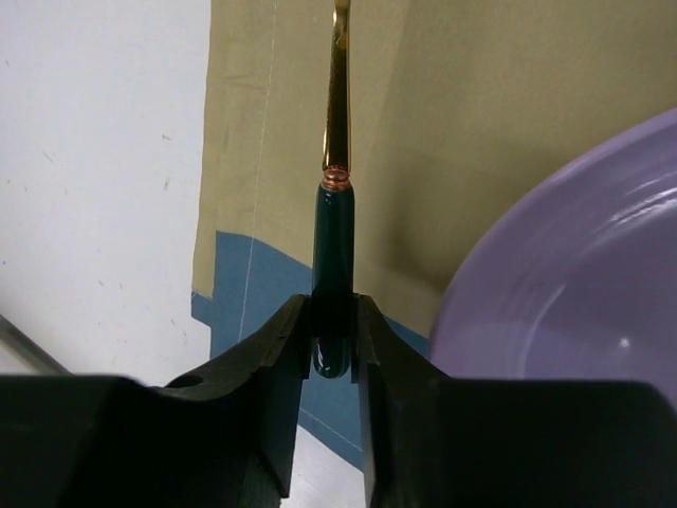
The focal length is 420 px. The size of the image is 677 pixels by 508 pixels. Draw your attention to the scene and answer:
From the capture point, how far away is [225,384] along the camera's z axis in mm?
72

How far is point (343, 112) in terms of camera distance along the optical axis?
0.382 ft

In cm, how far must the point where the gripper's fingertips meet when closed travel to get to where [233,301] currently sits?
9.5

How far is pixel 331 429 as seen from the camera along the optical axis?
224 mm

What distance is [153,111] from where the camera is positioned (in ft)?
0.66

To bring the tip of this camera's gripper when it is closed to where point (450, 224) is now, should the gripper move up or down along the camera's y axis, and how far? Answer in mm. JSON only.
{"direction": "up", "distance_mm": 28}

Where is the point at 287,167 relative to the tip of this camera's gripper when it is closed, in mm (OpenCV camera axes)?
(-19, -53, 22)

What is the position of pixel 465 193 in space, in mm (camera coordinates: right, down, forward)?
(39, -19, 137)

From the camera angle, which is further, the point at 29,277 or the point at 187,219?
the point at 29,277

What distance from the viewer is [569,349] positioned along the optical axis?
0.14 m

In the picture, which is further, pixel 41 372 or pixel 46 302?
pixel 41 372

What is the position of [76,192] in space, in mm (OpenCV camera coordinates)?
(-179, -39, 271)

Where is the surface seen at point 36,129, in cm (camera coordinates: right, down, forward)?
(-20.3, -7.9, 26.7)

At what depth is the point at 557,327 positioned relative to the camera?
0.14m

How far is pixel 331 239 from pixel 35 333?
0.44 metres

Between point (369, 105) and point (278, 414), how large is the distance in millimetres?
102

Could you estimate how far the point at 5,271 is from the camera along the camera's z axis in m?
0.40

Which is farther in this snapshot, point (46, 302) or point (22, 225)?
point (46, 302)

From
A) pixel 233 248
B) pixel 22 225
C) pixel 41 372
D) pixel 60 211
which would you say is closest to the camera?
pixel 233 248

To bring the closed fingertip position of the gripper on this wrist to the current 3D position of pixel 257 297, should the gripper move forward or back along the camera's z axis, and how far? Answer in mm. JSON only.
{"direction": "forward", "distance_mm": 65}

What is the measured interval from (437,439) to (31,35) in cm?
30.0

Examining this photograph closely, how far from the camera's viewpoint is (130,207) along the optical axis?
24.5 centimetres

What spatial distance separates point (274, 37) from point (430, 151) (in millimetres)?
72

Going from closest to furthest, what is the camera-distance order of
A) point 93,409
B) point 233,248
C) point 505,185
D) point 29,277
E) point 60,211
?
point 93,409 < point 505,185 < point 233,248 < point 60,211 < point 29,277

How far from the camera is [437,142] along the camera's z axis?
0.14m

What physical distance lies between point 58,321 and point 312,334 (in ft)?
1.15

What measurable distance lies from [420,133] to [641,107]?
0.198ft
